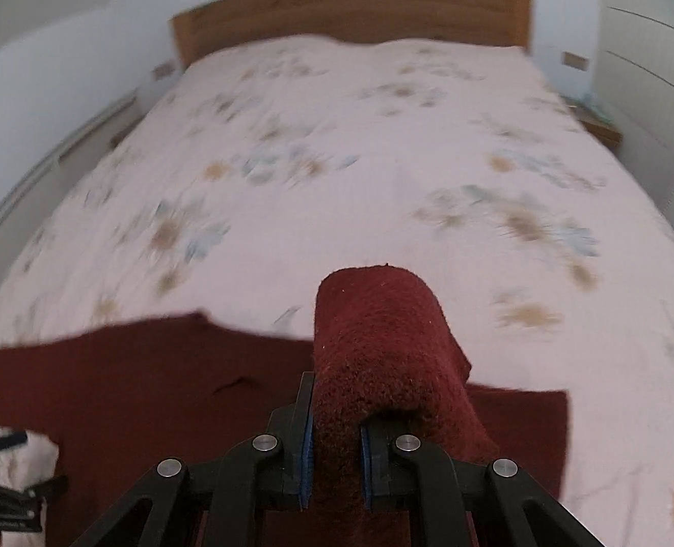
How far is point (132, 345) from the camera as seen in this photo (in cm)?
29.5

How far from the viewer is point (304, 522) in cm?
18.8

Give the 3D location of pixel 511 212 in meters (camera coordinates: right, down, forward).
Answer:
(0.258, -0.094, 0.411)

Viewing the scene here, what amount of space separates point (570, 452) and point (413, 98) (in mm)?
848

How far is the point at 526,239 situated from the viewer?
1.222 feet

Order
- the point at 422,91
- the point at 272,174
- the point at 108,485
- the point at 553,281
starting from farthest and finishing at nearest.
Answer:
the point at 422,91
the point at 272,174
the point at 553,281
the point at 108,485

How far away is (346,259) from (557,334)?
263 millimetres

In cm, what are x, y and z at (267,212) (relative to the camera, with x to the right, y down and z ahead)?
(-10.5, -9.3, 46.4)

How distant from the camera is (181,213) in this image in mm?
494

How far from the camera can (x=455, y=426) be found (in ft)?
0.30

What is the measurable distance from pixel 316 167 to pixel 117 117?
5.573 feet

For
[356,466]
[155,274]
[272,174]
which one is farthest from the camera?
[272,174]

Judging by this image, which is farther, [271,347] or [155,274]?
[155,274]

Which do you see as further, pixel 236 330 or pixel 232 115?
pixel 232 115

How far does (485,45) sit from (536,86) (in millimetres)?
397

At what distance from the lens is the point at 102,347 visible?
295 mm

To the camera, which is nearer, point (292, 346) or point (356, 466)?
point (356, 466)

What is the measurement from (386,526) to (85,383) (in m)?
0.36

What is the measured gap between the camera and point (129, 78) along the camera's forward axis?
1.33 meters

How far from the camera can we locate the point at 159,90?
1436mm

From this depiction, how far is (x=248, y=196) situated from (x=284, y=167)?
0.323ft

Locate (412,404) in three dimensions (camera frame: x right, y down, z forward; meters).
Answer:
(0.024, 0.040, 0.090)

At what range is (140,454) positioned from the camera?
21.4cm
